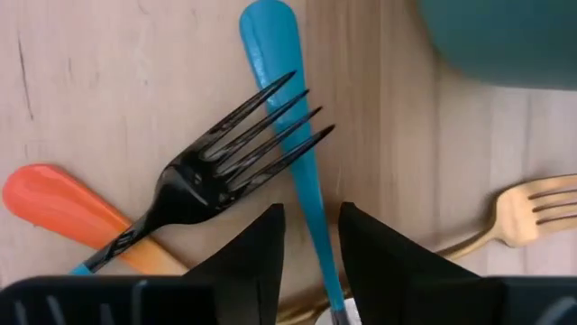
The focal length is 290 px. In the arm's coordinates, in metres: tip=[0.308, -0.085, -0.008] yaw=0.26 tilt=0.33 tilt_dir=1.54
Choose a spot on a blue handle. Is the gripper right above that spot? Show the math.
Blue handle: at (315, 225)
Going straight down, the gripper lands at: (314, 214)
Gap right in the picture: about 0.000 m
Gap up in the picture: about -0.004 m
Picture right, in the arm's axes = (cos(yaw), sin(yaw)) = (cos(0.26), sin(0.26)) = (0.966, 0.257)
Picture up, in the arm's axes = (-sin(yaw), cos(yaw)) = (-0.257, 0.966)
Move = gap right * picture right + gap up * picture up = 0.000 * (0.966, 0.257) + (-0.004) * (-0.257, 0.966) = (0.001, -0.004) m
Target = tip + move = (0.308, -0.085) + (0.001, -0.004) = (0.309, -0.089) m
Distance to move = sqrt(0.001^2 + (-0.004)^2) = 0.004 m
Lined up (within 0.02 m)? 0.004 < 0.02, so yes
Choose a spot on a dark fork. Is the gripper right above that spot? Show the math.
Dark fork: at (187, 188)
Going straight down, the gripper lands at: (314, 214)
Gap right in the picture: about -0.045 m
Gap up in the picture: about 0.011 m
Picture right, in the arm's axes = (cos(yaw), sin(yaw)) = (cos(0.26), sin(0.26)) = (0.966, 0.257)
Picture up, in the arm's axes = (-sin(yaw), cos(yaw)) = (-0.257, 0.966)
Move = gap right * picture right + gap up * picture up = -0.045 * (0.966, 0.257) + 0.011 * (-0.257, 0.966) = (-0.046, -0.001) m
Target = tip + move = (0.308, -0.085) + (-0.046, -0.001) = (0.262, -0.086) m
Distance to move = sqrt((-0.046)^2 + (-0.001)^2) = 0.046 m
Lined up (within 0.02 m)? 0.046 >= 0.02, so no
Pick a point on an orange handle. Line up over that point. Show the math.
Orange handle: at (54, 212)
Going straight down, the gripper lands at: (314, 214)
Gap right in the picture: about -0.090 m
Gap up in the picture: about 0.002 m
Picture right, in the arm's axes = (cos(yaw), sin(yaw)) = (cos(0.26), sin(0.26)) = (0.966, 0.257)
Picture up, in the arm's axes = (-sin(yaw), cos(yaw)) = (-0.257, 0.966)
Move = gap right * picture right + gap up * picture up = -0.090 * (0.966, 0.257) + 0.002 * (-0.257, 0.966) = (-0.087, -0.021) m
Target = tip + move = (0.308, -0.085) + (-0.087, -0.021) = (0.221, -0.106) m
Distance to move = sqrt((-0.087)^2 + (-0.021)^2) = 0.089 m
Lined up to begin with (within 0.02 m)? 0.089 >= 0.02, so no
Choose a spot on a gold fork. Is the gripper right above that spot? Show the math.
Gold fork: at (532, 212)
Going straight down, the gripper lands at: (314, 214)
Gap right in the picture: about 0.088 m
Gap up in the picture: about -0.001 m
Picture right, in the arm's axes = (cos(yaw), sin(yaw)) = (cos(0.26), sin(0.26)) = (0.966, 0.257)
Picture up, in the arm's axes = (-sin(yaw), cos(yaw)) = (-0.257, 0.966)
Move = gap right * picture right + gap up * picture up = 0.088 * (0.966, 0.257) + (-0.001) * (-0.257, 0.966) = (0.085, 0.022) m
Target = tip + move = (0.308, -0.085) + (0.085, 0.022) = (0.393, -0.063) m
Distance to move = sqrt(0.085^2 + 0.022^2) = 0.088 m
Lined up (within 0.02 m)? 0.088 >= 0.02, so no
